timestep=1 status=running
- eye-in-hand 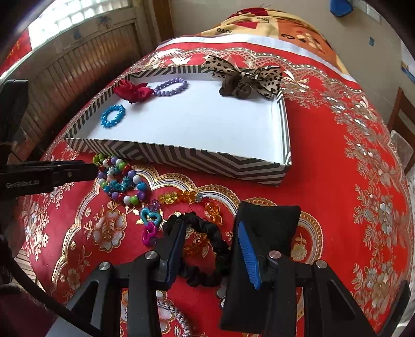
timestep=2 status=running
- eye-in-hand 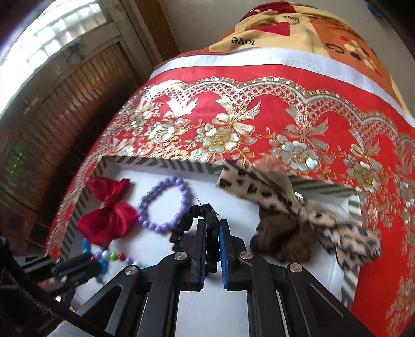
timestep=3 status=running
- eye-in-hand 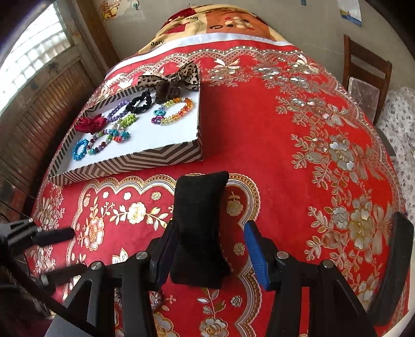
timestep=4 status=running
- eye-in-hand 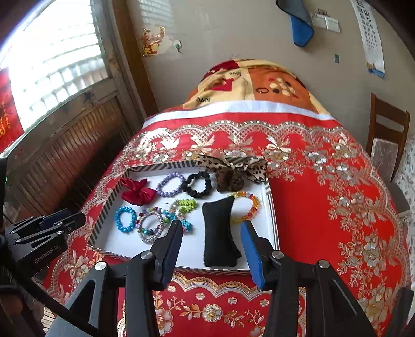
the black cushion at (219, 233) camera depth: 214 mm
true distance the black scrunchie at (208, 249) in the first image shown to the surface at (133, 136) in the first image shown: 182 mm
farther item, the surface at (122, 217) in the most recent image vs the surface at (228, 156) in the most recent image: The surface at (228, 156) in the most recent image
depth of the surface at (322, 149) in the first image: 177 mm
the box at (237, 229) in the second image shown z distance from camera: 147 mm
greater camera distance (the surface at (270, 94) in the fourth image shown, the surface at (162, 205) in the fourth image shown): The surface at (270, 94) in the fourth image shown
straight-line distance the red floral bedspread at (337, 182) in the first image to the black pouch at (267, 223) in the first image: 125 mm
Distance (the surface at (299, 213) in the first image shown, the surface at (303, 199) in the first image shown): 42 mm
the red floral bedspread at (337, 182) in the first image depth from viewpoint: 151 mm
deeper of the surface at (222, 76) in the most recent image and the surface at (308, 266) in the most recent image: The surface at (222, 76) in the most recent image
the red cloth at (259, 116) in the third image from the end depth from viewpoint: 210 mm
